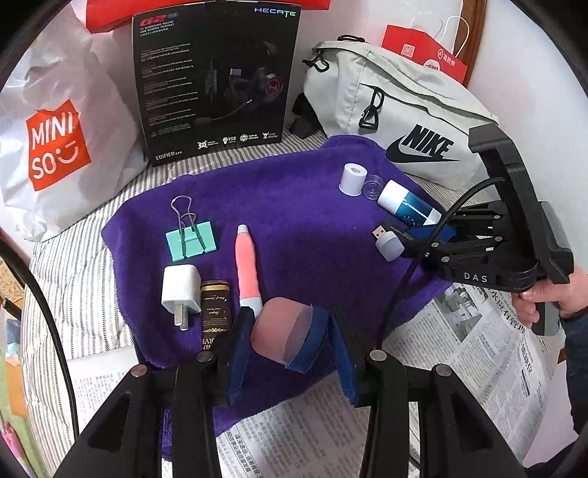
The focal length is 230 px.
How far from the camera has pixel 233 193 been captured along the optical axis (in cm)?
23.0

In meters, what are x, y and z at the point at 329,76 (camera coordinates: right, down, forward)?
(0.061, -0.279, 0.265)

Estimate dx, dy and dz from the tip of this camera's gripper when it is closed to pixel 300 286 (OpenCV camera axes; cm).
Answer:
(0.8, -0.9, 5.4)

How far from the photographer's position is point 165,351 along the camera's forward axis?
122mm

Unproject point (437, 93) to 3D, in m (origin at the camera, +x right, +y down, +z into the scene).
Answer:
(0.237, -0.261, 0.234)

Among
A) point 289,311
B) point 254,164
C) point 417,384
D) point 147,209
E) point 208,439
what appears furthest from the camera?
point 254,164

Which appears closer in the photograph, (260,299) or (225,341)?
(225,341)

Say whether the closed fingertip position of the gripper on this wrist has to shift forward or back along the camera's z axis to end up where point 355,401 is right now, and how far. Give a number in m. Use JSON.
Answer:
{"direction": "back", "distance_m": 0.066}

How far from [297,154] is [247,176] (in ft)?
0.224

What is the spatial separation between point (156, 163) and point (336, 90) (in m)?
0.288

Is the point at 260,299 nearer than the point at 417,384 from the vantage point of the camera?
No

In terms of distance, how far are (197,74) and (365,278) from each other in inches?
11.95

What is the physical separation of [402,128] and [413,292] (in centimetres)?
24.0

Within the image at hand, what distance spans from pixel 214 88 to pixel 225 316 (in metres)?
0.272

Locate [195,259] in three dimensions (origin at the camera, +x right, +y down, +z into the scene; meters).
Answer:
(-0.084, 0.003, 0.187)

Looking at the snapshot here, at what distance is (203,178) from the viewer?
8.26 inches

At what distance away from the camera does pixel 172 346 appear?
0.133 m

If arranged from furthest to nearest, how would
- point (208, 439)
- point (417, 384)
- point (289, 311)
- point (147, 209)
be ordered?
point (147, 209) > point (289, 311) > point (417, 384) > point (208, 439)

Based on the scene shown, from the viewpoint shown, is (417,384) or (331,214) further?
(331,214)

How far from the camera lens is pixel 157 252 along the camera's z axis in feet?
0.594

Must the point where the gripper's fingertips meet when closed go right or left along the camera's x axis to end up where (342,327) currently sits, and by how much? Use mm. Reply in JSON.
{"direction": "right", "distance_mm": 24}

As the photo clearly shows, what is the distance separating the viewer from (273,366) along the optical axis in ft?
0.470

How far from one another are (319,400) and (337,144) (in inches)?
11.95

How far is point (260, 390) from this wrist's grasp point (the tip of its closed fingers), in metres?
0.059

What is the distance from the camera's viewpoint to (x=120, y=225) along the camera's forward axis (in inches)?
6.34

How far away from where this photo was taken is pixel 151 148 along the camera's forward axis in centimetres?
24.4

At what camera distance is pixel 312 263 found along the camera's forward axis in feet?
0.655
